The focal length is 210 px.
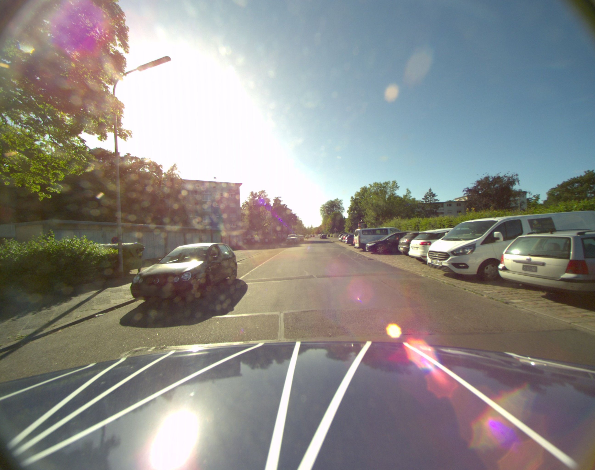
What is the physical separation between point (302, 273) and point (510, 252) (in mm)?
6470

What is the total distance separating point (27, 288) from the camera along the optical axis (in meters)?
5.85

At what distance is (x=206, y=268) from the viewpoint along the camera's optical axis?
5836mm

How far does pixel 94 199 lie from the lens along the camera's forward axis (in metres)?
23.3

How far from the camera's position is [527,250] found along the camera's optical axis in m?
4.79

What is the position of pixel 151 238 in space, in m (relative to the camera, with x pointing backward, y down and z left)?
(-17.44, 0.13, 12.31)

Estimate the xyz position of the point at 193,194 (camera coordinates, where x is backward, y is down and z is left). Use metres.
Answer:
(-52.46, -10.89, 26.41)

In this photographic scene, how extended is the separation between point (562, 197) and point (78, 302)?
250 ft

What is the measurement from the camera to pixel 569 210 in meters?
9.33

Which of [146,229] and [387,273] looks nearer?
[387,273]

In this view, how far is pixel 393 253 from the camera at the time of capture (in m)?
15.3

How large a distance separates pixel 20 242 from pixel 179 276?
12.5 m

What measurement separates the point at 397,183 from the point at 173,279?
37439 millimetres

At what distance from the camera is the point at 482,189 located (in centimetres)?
7523

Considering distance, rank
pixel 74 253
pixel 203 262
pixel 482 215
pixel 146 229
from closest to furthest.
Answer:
pixel 203 262
pixel 74 253
pixel 482 215
pixel 146 229

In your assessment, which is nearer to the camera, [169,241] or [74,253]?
[74,253]

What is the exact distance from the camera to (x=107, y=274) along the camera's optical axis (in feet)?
26.9

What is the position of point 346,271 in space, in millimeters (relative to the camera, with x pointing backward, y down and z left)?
(-9096, 1493, -2100)

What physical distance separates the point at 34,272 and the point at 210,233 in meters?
21.6

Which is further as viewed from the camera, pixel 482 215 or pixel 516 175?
pixel 516 175

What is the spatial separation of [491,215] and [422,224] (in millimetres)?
7740

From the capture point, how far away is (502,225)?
644cm

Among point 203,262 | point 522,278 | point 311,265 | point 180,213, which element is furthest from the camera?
point 180,213
